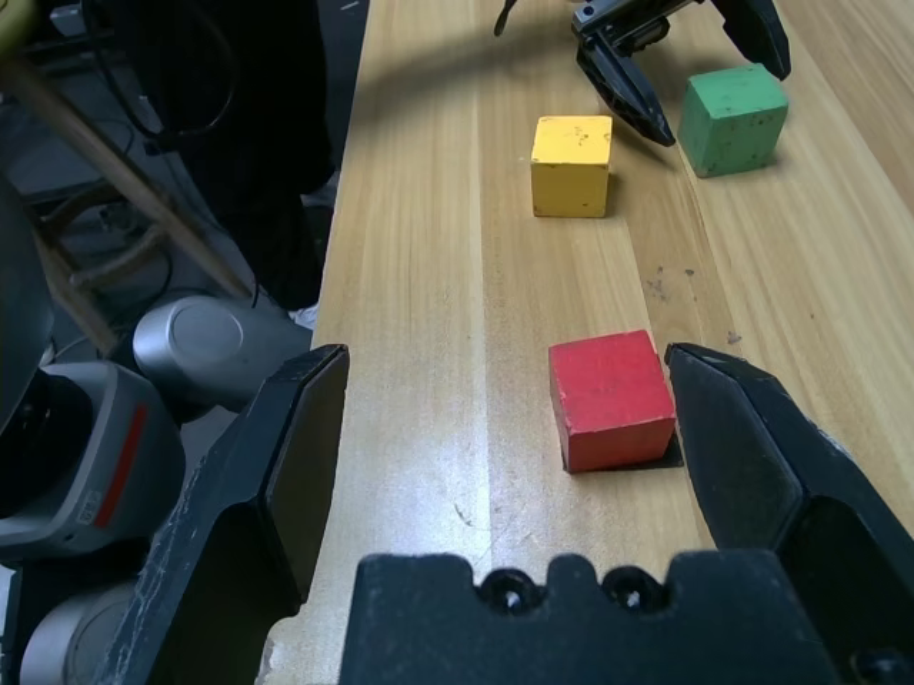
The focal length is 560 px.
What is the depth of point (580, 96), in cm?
37.4
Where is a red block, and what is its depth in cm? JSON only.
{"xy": [610, 396], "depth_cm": 20.9}
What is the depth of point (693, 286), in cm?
27.7
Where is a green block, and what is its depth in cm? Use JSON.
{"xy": [734, 107], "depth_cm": 28.7}
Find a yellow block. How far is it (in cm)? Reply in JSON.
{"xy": [569, 160], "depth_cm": 28.5}
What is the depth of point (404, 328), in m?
0.288
